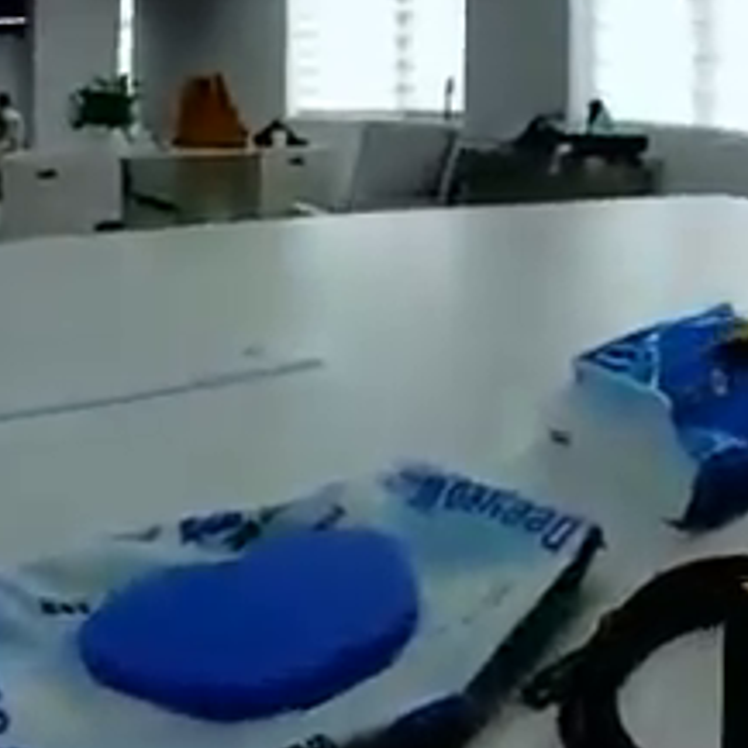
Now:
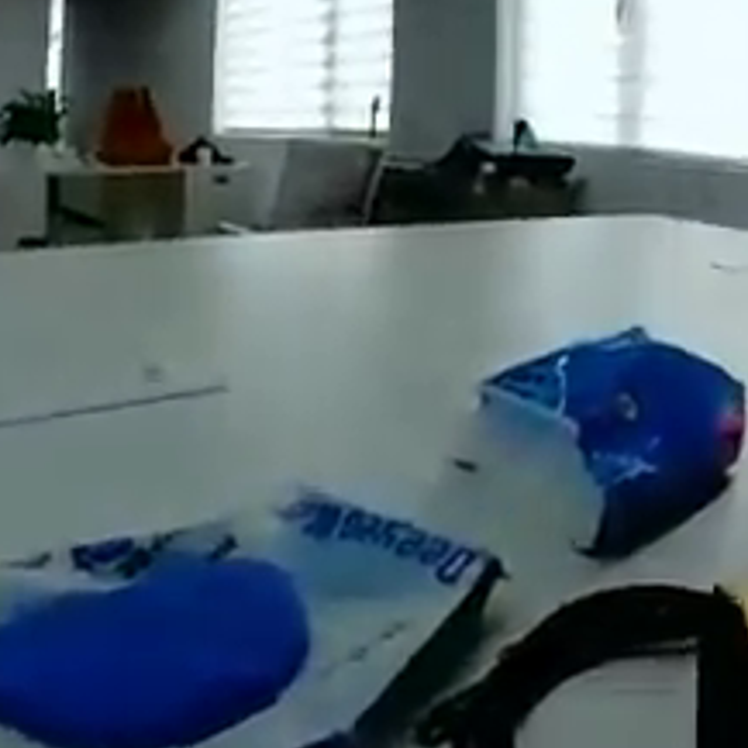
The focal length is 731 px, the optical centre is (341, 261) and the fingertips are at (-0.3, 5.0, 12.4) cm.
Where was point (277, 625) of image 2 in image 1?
[389, 591]
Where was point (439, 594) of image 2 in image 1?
[544, 561]
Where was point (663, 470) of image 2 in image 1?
out of view
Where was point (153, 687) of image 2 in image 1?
[269, 652]
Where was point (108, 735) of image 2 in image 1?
[227, 699]
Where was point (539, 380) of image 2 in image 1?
[631, 356]
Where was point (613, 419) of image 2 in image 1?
[705, 394]
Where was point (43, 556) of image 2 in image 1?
[153, 529]
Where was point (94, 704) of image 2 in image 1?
[211, 670]
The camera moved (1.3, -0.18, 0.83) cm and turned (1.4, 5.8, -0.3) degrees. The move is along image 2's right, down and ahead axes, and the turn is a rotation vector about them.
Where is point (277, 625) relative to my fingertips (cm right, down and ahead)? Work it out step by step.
In image 1: (389, 591)
Lens distortion: too large to triangulate
Depth by eye ≈ 20.4 cm
Right of the camera ≈ -2.0 cm
Down from the camera ≈ 11.1 cm
From the fingertips = (right, down, depth) - fingertips = (-2.0, 11.1, 20.4) - (-0.3, 5.0, 12.4) = (-1.7, 6.1, 8.0) cm
Would the fingertips close on that exact spot? no
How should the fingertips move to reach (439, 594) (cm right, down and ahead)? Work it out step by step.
In image 1: (544, 561)
Lens distortion: too large to triangulate
Depth by eye ≈ 21.3 cm
Right of the camera ≈ 3.1 cm
Down from the camera ≈ 10.5 cm
From the fingertips = (right, down, depth) - fingertips = (3.1, 10.5, 21.3) - (-0.3, 5.0, 12.4) = (3.4, 5.5, 8.9) cm
Would the fingertips close on that exact spot? no
